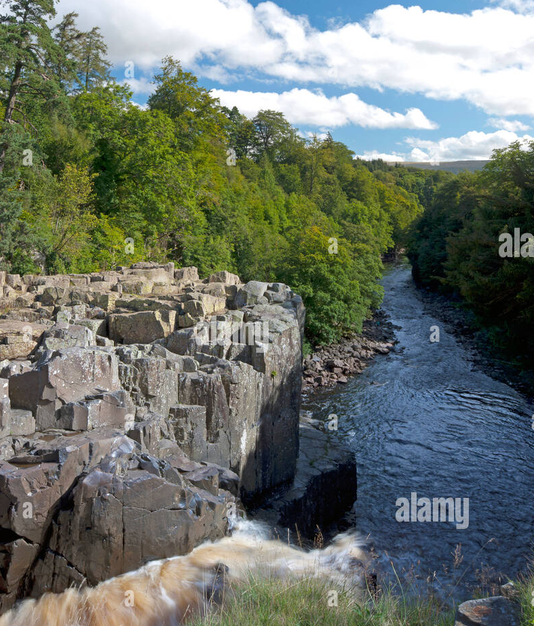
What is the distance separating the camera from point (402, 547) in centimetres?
1511

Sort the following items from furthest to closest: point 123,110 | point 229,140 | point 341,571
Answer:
point 229,140
point 123,110
point 341,571

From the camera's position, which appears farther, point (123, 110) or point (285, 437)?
point (123, 110)

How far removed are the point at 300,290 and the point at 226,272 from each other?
36.4ft

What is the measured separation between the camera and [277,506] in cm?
1477

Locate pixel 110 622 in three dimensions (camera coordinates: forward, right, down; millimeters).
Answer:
(8567, -2503, 4940)

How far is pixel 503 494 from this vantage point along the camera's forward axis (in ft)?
60.1

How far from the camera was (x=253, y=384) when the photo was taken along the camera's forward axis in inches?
590

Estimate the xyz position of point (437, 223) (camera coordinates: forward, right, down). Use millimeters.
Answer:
(65440, 18681, -9727)

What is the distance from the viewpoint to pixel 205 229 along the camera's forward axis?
1816 inches

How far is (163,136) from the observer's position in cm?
4173

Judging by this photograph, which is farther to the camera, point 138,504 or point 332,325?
point 332,325

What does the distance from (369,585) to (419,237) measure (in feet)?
213

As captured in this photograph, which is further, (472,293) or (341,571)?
(472,293)

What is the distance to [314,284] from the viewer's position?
38901mm

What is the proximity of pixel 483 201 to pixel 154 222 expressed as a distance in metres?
21.5

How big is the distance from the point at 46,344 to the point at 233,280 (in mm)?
14820

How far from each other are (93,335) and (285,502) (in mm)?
6866

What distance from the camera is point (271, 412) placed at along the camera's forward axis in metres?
16.1

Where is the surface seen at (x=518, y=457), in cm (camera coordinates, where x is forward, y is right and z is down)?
(2127, 928, 537)

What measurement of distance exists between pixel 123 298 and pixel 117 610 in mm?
11943

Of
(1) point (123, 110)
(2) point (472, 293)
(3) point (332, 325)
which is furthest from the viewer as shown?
(1) point (123, 110)

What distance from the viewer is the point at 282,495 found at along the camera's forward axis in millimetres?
15501
